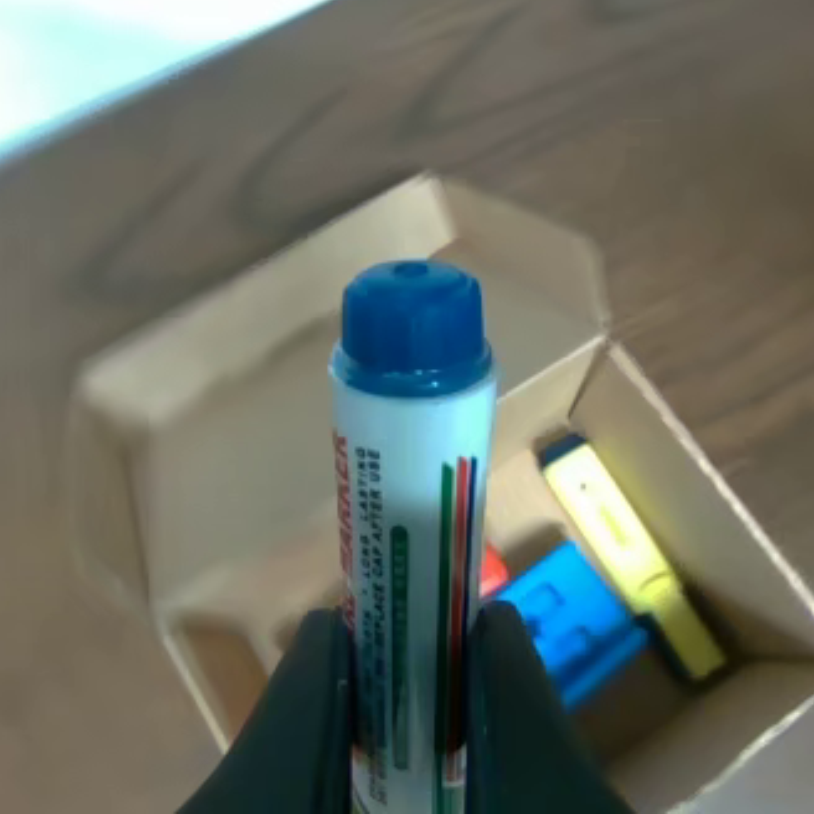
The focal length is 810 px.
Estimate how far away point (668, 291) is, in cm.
41.2
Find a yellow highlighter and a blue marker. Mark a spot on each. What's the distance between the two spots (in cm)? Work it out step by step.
Yellow highlighter: pixel (589, 492), depth ~ 36.6 cm
Blue marker: pixel (413, 358), depth ~ 7.1 cm
Gap in the image plane ~ 10.4 cm
Depth gap = 36.6 - 7.1 = 29.5 cm
Distance = sqrt(gap in the image plane**2 + depth gap**2) = sqrt(10.4**2 + 29.5**2) = 31.3 cm
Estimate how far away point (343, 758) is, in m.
0.07
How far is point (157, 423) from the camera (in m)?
0.40
